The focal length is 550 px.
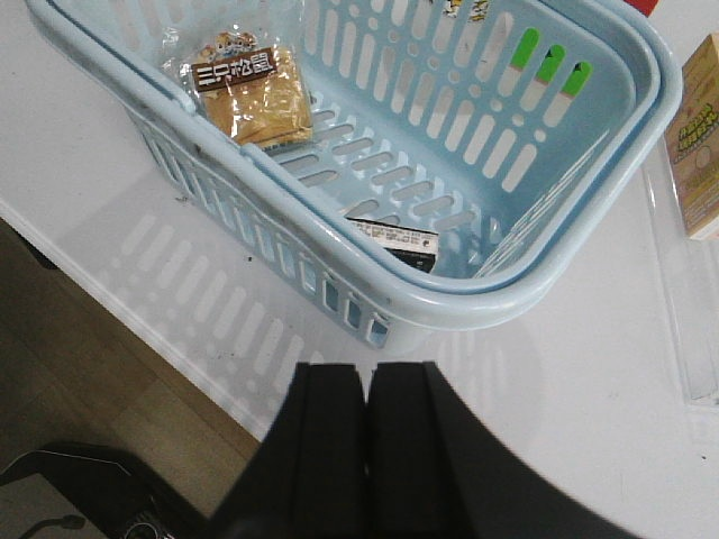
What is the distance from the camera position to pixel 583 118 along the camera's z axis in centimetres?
35.0

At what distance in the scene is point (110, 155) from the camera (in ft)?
1.49

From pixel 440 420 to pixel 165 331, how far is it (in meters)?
0.34

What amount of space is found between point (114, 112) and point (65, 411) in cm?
83.9

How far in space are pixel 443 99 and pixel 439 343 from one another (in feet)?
0.61

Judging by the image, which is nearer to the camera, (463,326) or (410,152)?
(463,326)

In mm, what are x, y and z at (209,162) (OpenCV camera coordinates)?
(-67, -43, 254)

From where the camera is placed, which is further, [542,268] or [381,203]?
[381,203]

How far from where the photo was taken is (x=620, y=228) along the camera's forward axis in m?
0.47

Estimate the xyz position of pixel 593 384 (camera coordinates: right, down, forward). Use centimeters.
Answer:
(17.5, 9.4, 41.0)

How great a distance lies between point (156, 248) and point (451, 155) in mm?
246

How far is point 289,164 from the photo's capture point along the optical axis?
462 millimetres

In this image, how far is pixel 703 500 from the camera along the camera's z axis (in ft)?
1.25

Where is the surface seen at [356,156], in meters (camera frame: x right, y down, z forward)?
(0.001, -0.085, 0.471)

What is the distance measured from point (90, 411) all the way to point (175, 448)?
0.19m

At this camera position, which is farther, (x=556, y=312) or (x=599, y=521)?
(x=556, y=312)

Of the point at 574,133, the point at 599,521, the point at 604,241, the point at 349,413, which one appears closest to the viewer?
the point at 599,521

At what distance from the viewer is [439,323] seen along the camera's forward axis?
22.9 cm

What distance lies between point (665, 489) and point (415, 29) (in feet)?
1.20

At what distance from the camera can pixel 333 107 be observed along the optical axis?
1.618 ft

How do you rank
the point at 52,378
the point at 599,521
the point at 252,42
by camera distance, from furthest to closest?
the point at 52,378 > the point at 252,42 > the point at 599,521

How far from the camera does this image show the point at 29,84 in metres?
0.47

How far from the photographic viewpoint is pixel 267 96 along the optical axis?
41.1 centimetres
